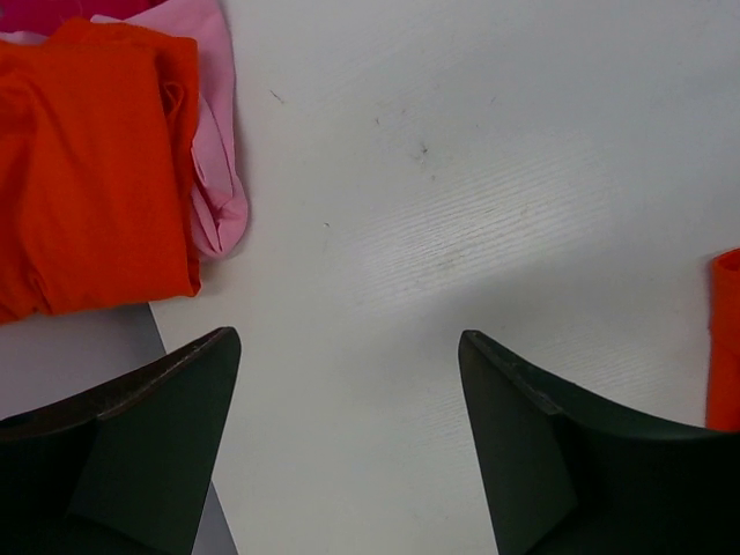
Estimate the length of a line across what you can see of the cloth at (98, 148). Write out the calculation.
Real size ≈ 20.7 cm
Edge pixels: (97, 25), (100, 307)
Size in pixels = √((100 − 97)² + (307 − 25)²) = 282 px
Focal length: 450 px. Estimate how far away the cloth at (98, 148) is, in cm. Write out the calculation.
Distance = focal length × real size ÷ size in pixels = 450 × 20.7 ÷ 282 = 33.0 cm
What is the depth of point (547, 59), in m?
0.312
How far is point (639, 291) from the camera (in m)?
0.304
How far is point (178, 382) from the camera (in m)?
0.101
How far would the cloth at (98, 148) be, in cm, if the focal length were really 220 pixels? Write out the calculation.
Distance = focal length × real size ÷ size in pixels = 220 × 20.7 ÷ 282 = 16.1 cm
